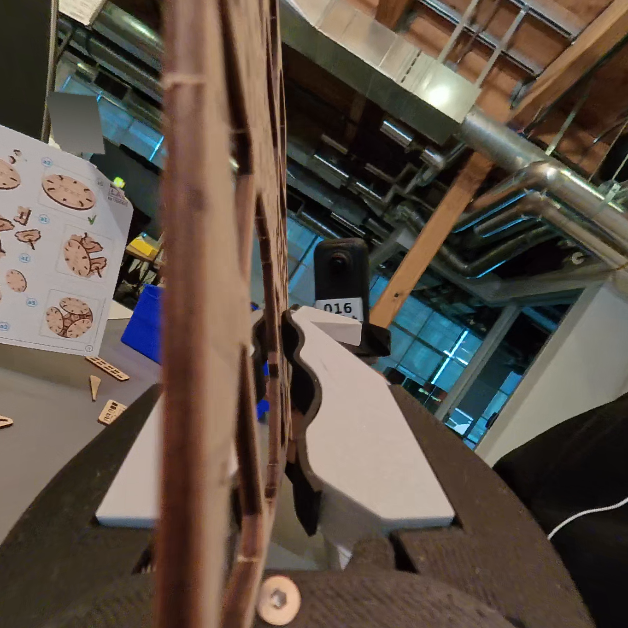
Between the spot at pixel (354,475) and the spot at pixel (398,182), which is at greater depth? Between the spot at pixel (354,475) and the spot at pixel (398,182), the more distant from the lens is the spot at pixel (398,182).
Determine whether the spot at pixel (501,190) or the spot at pixel (14,300) is closer to the camera. Looking at the spot at pixel (501,190) and the spot at pixel (14,300), the camera sits closer to the spot at pixel (14,300).
Can you tell me which is farther away, the spot at pixel (299,549) or the spot at pixel (608,535)? Of the pair the spot at pixel (299,549) and the spot at pixel (608,535), the one farther out is the spot at pixel (299,549).
Work out how far the spot at pixel (608,535) is from the spot at pixel (398,182). A rough figure will do. The direct distance between the spot at pixel (608,535) and the spot at pixel (398,182) works out to 463 cm.
I'd like the distance from the camera to the spot at pixel (489,144). A rough figure will do. Along the camera's viewing axis, the spot at pixel (489,144) is 277 cm out.
Can you estimate how far the spot at pixel (299,549) is from the spot at pixel (14,300)? A rough figure will do. Measured point to point, the spot at pixel (14,300) and the spot at pixel (299,549) are 33 cm apart.
